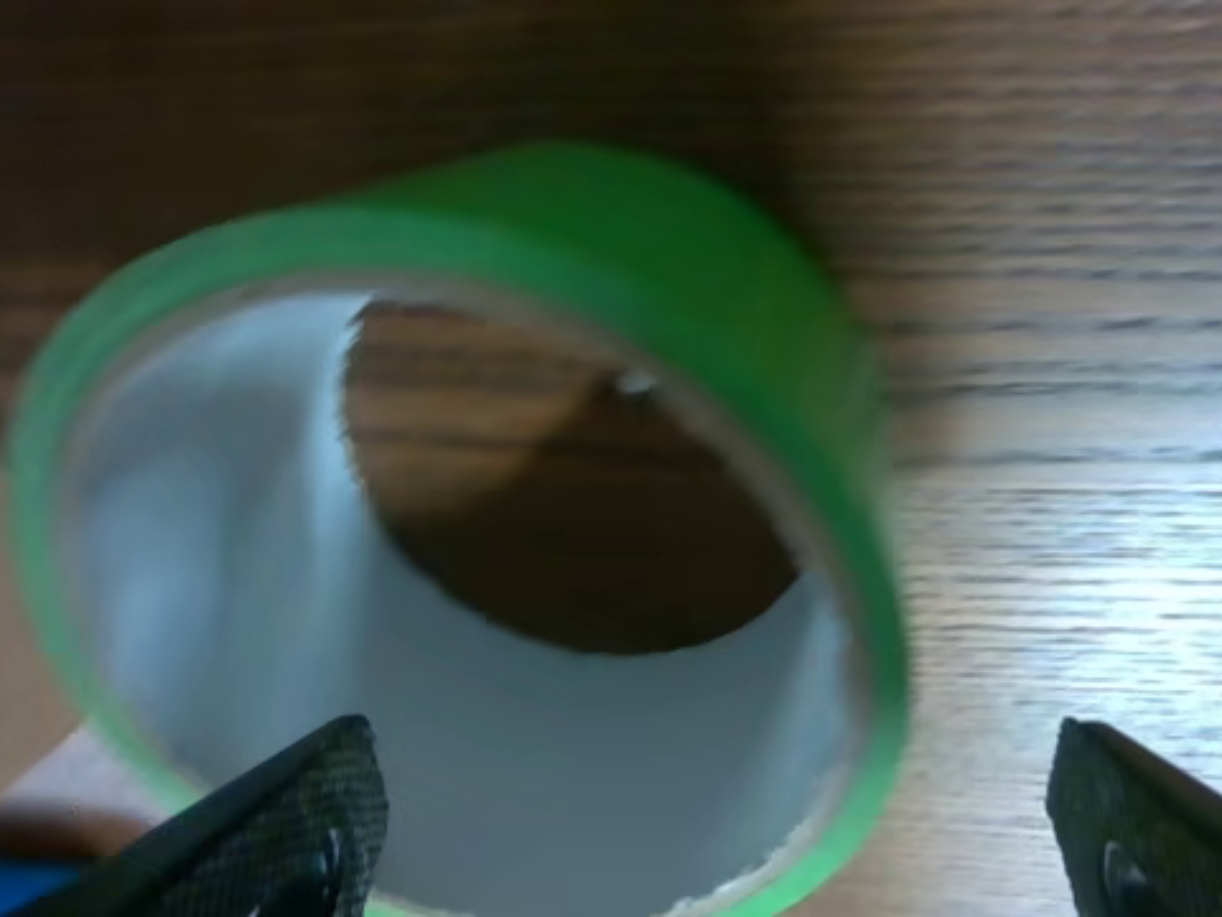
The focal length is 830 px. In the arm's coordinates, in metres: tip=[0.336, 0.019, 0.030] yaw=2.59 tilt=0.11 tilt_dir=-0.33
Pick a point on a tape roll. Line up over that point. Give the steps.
Tape roll: at (619, 785)
Spot straight below the gripper: (753, 561)
Offset right in the picture: about -0.016 m
Offset up in the picture: about -0.022 m
Picture right, in the arm's axes = (cos(yaw), sin(yaw)) = (cos(2.59), sin(2.59)) = (-0.852, 0.524)
Picture up, in the arm's axes = (-sin(yaw), cos(yaw)) = (-0.524, -0.852)
Move = offset right * picture right + offset up * picture up = -0.016 * (-0.852, 0.524) + (-0.022) * (-0.524, -0.852) = (0.025, 0.010) m
Target = tip + move = (0.336, 0.019) + (0.025, 0.010) = (0.361, 0.029) m
Distance to move = sqrt(0.025^2 + 0.010^2) = 0.027 m
Lined up already (within 0.02 m)? 0.027 >= 0.02, so no
